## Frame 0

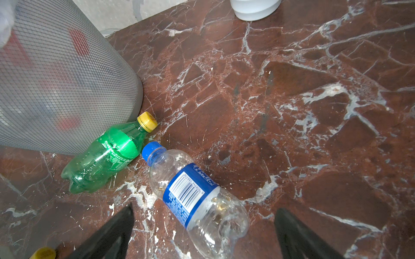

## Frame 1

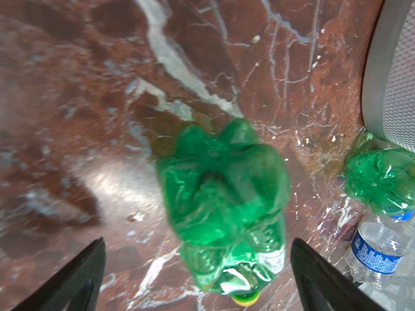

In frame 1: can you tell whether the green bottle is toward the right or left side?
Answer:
right
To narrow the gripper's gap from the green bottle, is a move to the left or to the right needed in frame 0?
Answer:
left
